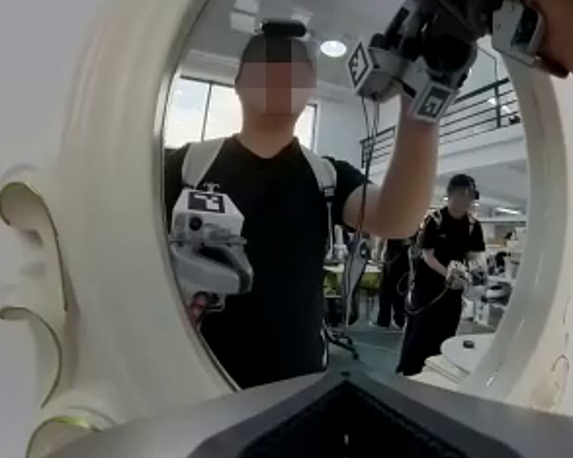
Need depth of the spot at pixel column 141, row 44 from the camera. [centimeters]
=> 14.2 cm
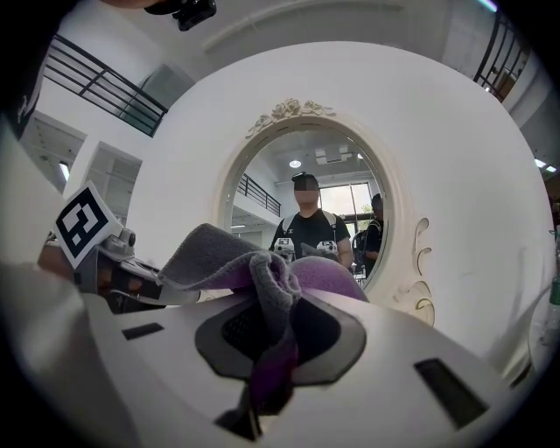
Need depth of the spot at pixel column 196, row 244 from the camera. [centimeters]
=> 9.0 cm
